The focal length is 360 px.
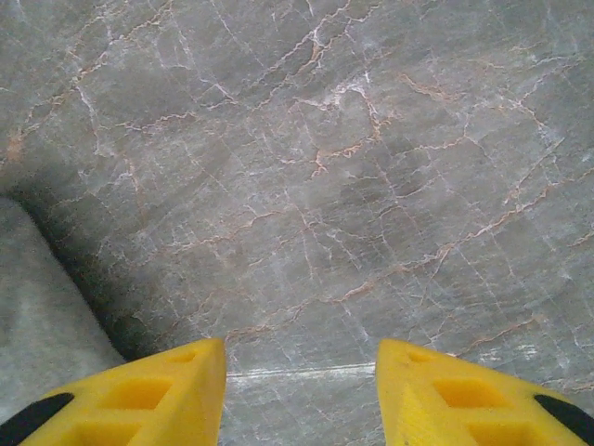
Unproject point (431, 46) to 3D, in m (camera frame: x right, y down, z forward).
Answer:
(0.059, -0.078, 0.162)

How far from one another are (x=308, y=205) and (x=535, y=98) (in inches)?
4.40

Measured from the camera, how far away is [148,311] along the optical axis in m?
0.22

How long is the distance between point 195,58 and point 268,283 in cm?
12.5

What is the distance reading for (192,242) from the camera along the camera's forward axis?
20.3cm

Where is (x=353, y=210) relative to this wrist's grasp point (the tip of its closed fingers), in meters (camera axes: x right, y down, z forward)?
(0.026, -0.040, 0.087)

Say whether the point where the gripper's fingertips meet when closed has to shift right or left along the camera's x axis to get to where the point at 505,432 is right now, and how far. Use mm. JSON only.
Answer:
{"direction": "right", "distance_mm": 33}

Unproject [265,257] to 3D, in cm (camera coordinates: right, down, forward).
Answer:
(-1.9, 2.0, 19.4)

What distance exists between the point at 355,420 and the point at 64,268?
0.20 metres

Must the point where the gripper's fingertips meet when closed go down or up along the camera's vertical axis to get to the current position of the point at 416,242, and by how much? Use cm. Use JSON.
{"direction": "up", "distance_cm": 2.4}

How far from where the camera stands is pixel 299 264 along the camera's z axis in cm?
19.0

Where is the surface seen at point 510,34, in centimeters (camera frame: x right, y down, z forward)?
(9.0, -7.9, 15.4)

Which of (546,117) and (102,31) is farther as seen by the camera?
(102,31)

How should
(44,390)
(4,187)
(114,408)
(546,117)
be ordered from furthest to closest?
(4,187)
(44,390)
(546,117)
(114,408)

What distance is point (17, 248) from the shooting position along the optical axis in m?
0.20

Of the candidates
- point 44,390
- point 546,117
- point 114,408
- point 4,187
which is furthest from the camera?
point 4,187

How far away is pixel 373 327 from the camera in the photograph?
0.609 ft

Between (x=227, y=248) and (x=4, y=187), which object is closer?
(x=227, y=248)

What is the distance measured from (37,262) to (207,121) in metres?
0.13

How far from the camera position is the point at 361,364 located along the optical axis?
0.19m

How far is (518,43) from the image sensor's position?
0.15m

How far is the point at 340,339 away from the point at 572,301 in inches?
4.30

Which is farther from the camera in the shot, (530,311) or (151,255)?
(151,255)

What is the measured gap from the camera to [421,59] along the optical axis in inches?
6.44

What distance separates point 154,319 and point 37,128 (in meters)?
0.13

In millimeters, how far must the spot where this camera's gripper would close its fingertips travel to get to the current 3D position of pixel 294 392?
124

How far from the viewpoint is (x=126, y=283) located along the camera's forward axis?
0.22 m
